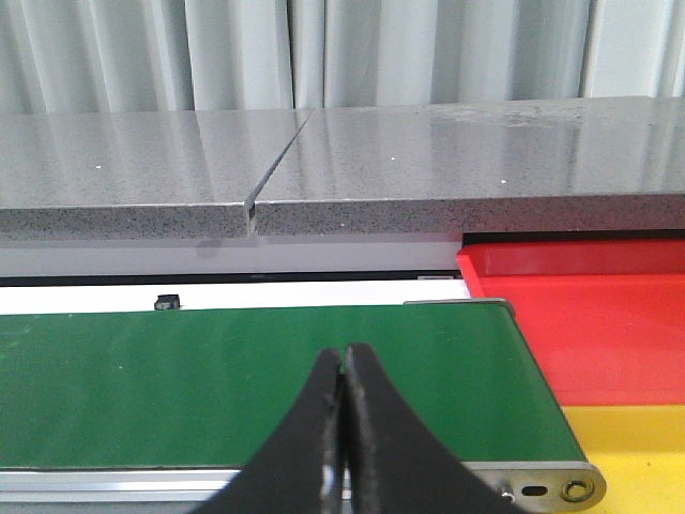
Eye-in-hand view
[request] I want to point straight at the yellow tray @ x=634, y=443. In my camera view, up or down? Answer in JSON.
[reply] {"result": "down"}
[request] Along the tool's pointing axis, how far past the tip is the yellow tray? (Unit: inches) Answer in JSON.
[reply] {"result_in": 6.9}
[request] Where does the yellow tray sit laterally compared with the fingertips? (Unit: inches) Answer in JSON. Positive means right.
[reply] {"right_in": 7.2}
